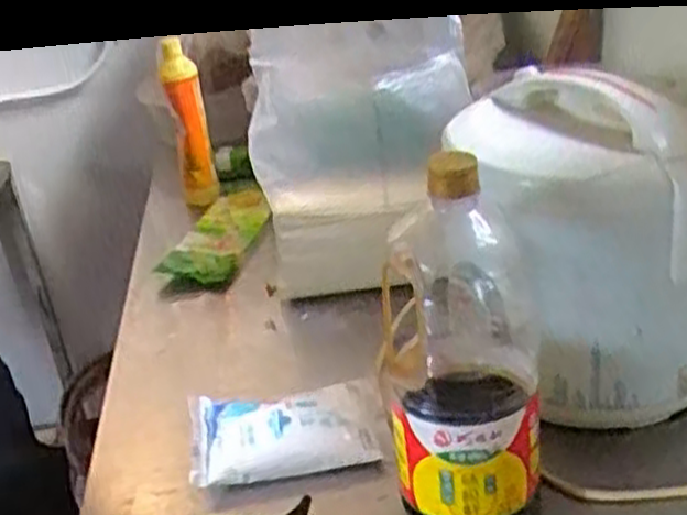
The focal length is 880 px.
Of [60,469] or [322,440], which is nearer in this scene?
[322,440]

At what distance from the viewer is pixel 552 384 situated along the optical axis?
2.320ft

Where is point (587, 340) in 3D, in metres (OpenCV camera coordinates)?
(0.190, 0.065, 0.681)

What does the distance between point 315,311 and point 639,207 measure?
0.435 m

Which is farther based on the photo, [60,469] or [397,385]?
[60,469]

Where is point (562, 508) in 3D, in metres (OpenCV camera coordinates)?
(0.169, 0.194, 0.678)

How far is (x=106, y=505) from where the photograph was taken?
755 millimetres

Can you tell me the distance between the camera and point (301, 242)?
95.3cm

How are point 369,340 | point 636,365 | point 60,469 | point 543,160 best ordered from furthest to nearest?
point 60,469 > point 369,340 > point 543,160 > point 636,365

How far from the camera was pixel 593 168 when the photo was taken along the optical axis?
61.7cm

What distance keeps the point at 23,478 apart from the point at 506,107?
732 millimetres

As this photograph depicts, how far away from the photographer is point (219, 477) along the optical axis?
74.2 centimetres

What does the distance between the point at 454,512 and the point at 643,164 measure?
28.6 centimetres

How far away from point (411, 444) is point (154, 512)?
0.240 metres

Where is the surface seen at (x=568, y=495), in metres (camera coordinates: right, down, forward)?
(0.175, 0.185, 0.682)

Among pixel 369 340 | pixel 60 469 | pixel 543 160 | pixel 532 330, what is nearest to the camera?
pixel 532 330

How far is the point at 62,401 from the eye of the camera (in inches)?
70.88

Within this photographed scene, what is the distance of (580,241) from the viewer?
2.087 ft

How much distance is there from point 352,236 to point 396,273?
0.343 m

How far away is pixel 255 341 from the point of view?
932 mm

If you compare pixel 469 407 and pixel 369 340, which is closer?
pixel 469 407

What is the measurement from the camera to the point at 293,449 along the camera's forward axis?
2.442 ft

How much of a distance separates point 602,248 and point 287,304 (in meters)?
0.442
